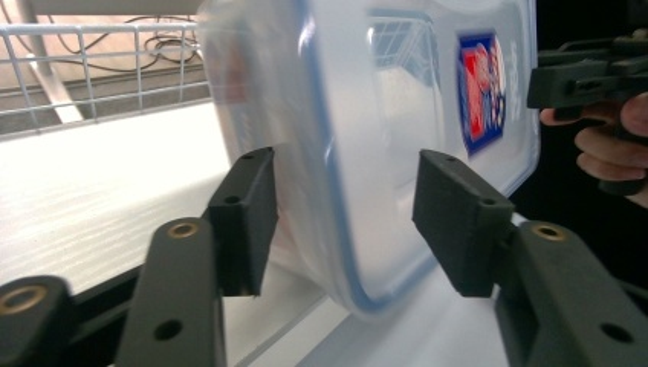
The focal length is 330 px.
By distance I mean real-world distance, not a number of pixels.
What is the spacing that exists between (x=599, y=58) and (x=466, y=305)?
31.8 cm

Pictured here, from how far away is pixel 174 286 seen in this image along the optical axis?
0.209 ft

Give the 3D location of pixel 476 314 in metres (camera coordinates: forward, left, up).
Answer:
(0.426, -0.196, -0.168)

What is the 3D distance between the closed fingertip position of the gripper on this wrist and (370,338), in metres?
0.30

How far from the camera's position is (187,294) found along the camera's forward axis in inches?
2.43

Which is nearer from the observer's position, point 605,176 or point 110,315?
point 110,315

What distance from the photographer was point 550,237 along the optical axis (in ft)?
0.22

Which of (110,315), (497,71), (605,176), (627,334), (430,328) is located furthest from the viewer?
(430,328)

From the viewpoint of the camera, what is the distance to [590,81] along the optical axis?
0.19 metres

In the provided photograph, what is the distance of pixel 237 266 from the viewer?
8.8 cm

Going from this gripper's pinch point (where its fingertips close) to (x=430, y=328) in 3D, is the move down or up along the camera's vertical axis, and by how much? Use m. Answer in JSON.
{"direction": "down", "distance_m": 0.169}

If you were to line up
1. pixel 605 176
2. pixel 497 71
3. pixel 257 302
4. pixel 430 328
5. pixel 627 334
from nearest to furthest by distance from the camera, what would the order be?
pixel 627 334
pixel 257 302
pixel 497 71
pixel 605 176
pixel 430 328

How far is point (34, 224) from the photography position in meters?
0.14

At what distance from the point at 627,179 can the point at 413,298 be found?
0.25 metres

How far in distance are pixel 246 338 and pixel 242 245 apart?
0.205 feet

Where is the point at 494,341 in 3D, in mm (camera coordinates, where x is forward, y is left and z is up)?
(406, -210, -195)

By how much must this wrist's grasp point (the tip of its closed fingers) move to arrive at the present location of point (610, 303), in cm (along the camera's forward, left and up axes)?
(-6.1, -3.4, -1.6)

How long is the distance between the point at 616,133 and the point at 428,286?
0.27 meters

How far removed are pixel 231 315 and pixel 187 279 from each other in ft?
0.25

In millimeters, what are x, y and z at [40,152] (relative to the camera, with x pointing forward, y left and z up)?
(165, 142, 16)

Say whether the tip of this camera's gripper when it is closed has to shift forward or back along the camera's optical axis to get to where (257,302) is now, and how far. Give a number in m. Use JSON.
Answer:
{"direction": "forward", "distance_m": 0.029}

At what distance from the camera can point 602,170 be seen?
0.25 metres

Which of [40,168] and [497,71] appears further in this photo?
[497,71]

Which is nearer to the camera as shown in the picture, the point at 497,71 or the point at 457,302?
the point at 497,71

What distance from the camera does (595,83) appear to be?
18.7cm

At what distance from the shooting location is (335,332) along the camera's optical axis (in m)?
0.35

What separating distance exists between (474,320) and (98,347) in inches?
17.56
